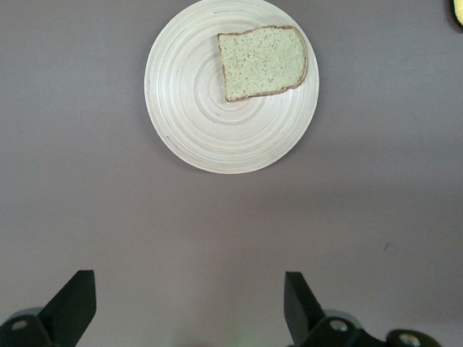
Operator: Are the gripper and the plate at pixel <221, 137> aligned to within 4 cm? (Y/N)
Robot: N
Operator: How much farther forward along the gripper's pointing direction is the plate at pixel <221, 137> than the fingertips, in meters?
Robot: 0.441 m
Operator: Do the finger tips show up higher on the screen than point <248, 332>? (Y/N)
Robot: Y
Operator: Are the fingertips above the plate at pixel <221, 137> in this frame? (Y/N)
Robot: N
